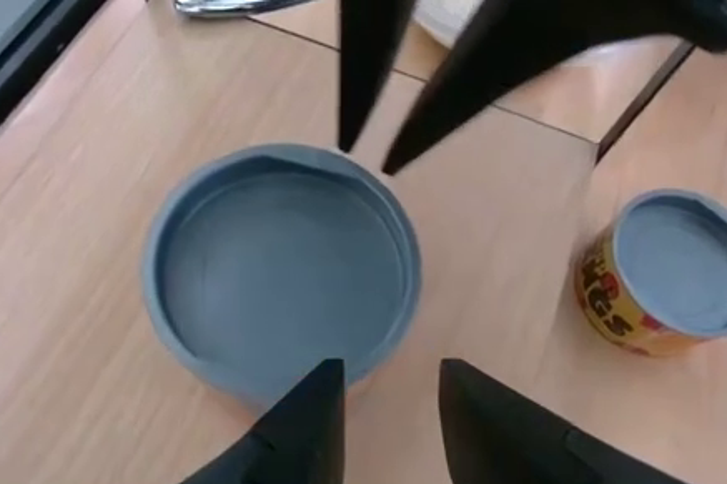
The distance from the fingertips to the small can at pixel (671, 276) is 0.17 m.
